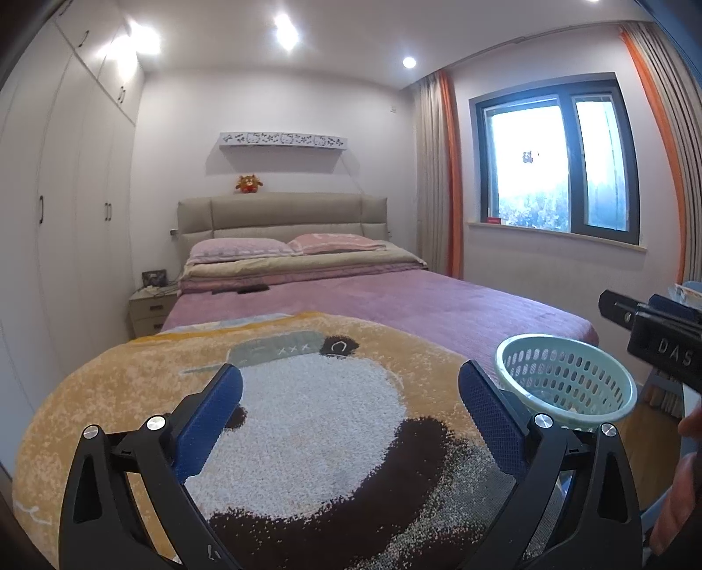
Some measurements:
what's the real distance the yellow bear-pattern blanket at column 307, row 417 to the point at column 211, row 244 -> 5.5 feet
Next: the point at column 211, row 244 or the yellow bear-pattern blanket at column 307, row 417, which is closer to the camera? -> the yellow bear-pattern blanket at column 307, row 417
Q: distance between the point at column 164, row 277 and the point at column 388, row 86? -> 10.0 feet
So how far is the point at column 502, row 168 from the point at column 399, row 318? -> 6.3 feet
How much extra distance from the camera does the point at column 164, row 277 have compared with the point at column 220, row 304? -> 2.3 feet
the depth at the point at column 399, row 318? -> 3.3 feet
